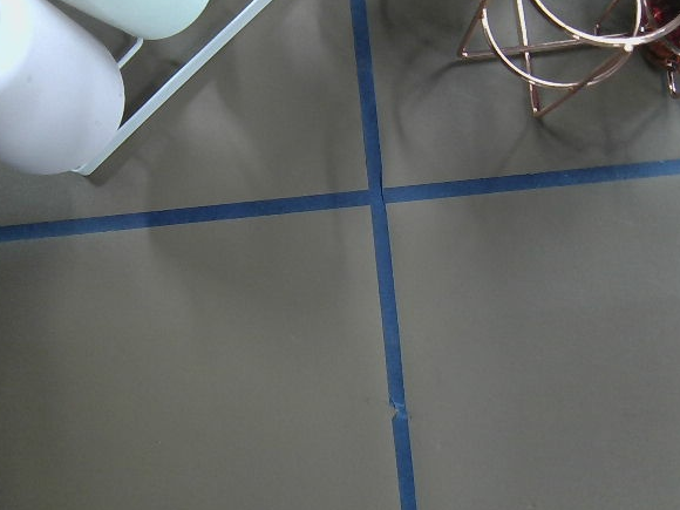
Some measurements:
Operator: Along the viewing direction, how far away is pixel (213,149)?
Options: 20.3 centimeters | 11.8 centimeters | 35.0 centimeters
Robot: 35.0 centimeters
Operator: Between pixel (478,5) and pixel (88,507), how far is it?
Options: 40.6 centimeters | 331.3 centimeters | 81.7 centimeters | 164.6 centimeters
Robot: 40.6 centimeters
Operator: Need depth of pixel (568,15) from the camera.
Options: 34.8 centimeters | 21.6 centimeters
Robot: 34.8 centimeters
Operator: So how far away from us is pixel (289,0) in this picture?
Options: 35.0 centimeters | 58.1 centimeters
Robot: 35.0 centimeters
